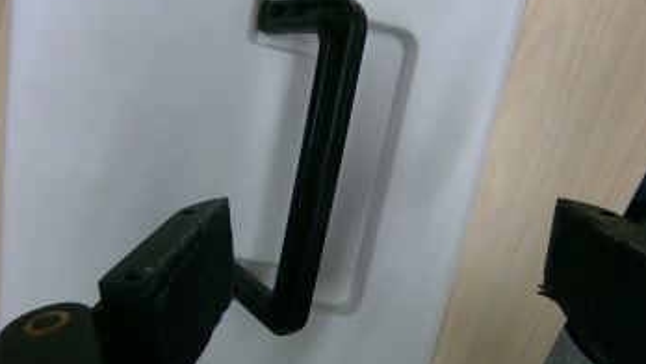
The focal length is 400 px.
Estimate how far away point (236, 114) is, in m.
0.15
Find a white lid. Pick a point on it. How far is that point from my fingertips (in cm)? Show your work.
Where the fingertips would meet: pixel (389, 220), depth ≈ 11.4 cm
White lid: pixel (147, 110), depth ≈ 14.7 cm
Ahead = object depth - fingertip depth = 14.7 - 11.4 = 3.3 cm
Right of the fingertips ≈ -8.6 cm
Down from the fingertips ≈ -3.8 cm
Straight-line distance = √(ahead² + right² + down²) = √(3.3² + (-8.6)² + (-3.8)²) = 10.0 cm
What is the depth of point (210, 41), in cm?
14.4
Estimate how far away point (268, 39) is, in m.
0.14
